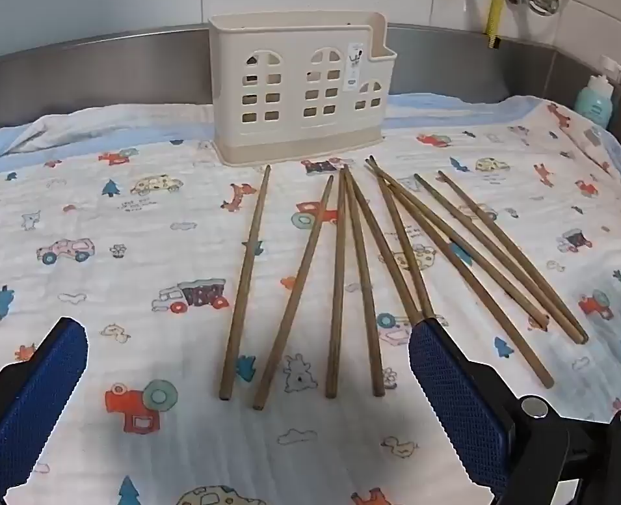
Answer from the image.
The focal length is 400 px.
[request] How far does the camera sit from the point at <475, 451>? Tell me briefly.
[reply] About 7.6cm from the camera.
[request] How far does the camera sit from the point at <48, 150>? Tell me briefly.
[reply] About 37.8cm from the camera.
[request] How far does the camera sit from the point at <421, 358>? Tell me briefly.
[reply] About 11.1cm from the camera.
